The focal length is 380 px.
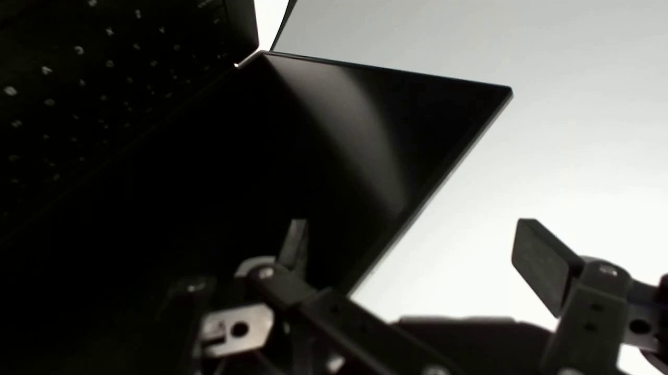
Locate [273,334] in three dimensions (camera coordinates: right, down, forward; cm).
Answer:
(-1.9, 4.4, 11.7)

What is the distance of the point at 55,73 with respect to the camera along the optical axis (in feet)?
0.692

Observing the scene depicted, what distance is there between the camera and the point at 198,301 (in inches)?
3.93

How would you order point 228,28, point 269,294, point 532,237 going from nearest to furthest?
point 269,294, point 532,237, point 228,28

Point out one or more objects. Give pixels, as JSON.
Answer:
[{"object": "keyboard", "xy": [109, 78]}, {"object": "screen", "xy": [251, 166]}]

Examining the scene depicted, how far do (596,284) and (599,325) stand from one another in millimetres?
27

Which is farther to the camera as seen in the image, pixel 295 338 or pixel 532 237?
pixel 532 237

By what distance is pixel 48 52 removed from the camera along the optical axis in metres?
0.201

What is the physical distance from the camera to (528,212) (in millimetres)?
1084

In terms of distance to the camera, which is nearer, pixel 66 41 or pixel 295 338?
pixel 295 338

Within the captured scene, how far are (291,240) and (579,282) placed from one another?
3.49 inches

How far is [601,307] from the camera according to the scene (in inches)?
3.63

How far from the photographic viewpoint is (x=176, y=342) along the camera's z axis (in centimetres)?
8.6

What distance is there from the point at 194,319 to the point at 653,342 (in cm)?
13.0

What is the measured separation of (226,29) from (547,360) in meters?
0.297

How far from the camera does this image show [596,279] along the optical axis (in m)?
0.111

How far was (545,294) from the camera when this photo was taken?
0.137 meters

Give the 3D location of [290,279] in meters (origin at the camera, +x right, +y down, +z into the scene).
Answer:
(-0.013, 0.026, 0.112)
